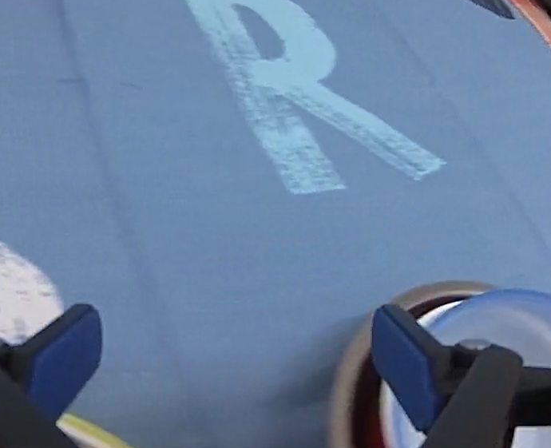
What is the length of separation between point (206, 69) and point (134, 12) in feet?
0.237

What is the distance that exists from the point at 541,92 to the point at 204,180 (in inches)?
12.93

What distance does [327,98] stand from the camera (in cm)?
38.4

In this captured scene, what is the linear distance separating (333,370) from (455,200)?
151 millimetres

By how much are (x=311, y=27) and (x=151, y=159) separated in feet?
0.609

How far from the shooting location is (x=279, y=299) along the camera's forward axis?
287 millimetres

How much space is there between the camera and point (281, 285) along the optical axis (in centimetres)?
29.2

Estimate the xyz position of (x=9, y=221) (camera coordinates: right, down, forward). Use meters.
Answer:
(-0.127, 0.001, 0.266)

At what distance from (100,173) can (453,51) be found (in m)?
0.318

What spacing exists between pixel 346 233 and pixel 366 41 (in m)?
0.189

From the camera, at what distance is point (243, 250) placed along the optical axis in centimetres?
29.7

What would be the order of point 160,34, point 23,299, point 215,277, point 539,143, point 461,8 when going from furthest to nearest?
point 461,8, point 539,143, point 160,34, point 215,277, point 23,299

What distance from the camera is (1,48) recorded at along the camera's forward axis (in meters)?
0.327

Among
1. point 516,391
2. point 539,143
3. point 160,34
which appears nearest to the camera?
point 516,391

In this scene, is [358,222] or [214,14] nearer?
[358,222]

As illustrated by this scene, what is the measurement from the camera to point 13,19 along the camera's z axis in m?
0.345

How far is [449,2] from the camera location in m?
0.524

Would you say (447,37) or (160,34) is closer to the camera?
(160,34)

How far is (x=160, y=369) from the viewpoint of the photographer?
249 millimetres

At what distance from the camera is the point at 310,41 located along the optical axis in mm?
418

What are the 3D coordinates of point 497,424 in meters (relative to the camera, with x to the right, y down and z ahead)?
(0.031, 0.029, 0.077)

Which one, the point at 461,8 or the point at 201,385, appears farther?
the point at 461,8

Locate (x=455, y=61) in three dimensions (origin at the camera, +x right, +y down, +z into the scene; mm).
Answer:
(149, -131, 462)
